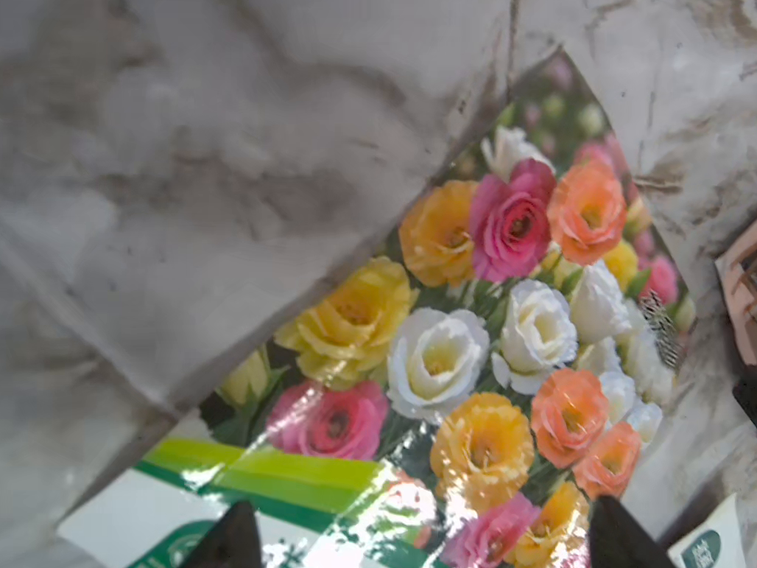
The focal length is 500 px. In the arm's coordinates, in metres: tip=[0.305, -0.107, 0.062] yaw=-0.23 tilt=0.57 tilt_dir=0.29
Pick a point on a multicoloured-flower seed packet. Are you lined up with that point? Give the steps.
Multicoloured-flower seed packet: pixel (425, 429)
Where the gripper would land: (349, 414)
Offset right in the image ≈ 0.023 m
Offset up in the image ≈ -0.011 m
Image right, in the arm's axes = (cos(yaw), sin(yaw)) = (cos(-0.23), sin(-0.23)) = (0.974, -0.228)
Image up, in the arm's axes = (-sin(yaw), cos(yaw)) = (0.228, 0.974)
Move = offset right × image right + offset up × image up = 0.023 × (0.974, -0.228) + (-0.011) × (0.228, 0.974) = (0.020, -0.016) m
Goal = tip + move = (0.305, -0.107) + (0.020, -0.016) = (0.325, -0.123) m
Length of the move = √(0.020² + (-0.016)²) = 0.026 m
Lined up (within 0.02 m)? 0.026 ≥ 0.02, so no
